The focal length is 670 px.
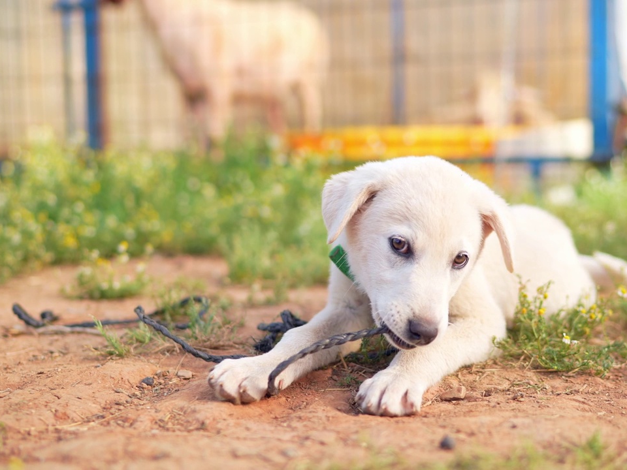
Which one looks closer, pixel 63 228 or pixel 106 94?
pixel 63 228

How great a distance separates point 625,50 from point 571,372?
15.1 feet

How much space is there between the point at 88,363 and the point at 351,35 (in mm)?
10310

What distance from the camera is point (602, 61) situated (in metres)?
6.75

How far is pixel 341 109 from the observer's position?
1218 centimetres

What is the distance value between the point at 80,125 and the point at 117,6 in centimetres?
173

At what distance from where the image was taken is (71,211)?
5357 millimetres

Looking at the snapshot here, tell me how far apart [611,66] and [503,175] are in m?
1.55

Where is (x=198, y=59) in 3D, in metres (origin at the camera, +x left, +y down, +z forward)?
(1.30, -1.99, 7.72)

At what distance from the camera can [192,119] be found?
7988 mm

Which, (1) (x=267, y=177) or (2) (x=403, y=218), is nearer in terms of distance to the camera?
(2) (x=403, y=218)

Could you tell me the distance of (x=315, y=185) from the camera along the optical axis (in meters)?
5.83

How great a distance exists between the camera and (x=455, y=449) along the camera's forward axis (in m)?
1.87

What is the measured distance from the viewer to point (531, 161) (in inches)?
271

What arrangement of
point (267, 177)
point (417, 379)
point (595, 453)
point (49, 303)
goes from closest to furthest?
point (595, 453)
point (417, 379)
point (49, 303)
point (267, 177)

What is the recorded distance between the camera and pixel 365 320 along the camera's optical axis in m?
2.86

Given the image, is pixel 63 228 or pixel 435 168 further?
pixel 63 228

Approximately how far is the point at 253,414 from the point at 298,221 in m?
3.24

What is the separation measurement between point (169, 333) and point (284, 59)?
6644mm

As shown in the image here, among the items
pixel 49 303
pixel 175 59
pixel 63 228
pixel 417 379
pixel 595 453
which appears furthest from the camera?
pixel 175 59

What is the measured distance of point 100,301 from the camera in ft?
12.7

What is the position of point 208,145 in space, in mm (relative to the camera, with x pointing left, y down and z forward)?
(1134, -968, 7363)

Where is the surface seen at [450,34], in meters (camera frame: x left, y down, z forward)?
(-2.33, -3.39, 11.26)
